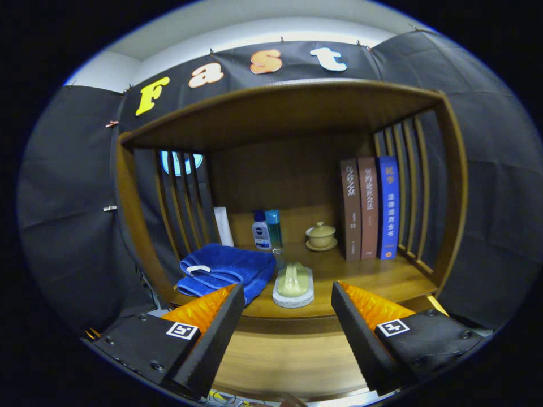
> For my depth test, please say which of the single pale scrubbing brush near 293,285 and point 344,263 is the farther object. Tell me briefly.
point 344,263
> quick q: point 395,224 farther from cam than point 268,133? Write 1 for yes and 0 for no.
0
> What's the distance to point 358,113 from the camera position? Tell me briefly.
28.0 cm or so.
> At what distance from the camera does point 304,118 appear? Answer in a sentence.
The depth is 32.4 cm.
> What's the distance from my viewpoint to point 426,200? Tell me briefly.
Around 26.1 cm.
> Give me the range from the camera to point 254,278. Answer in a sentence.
That's 34.7 cm.
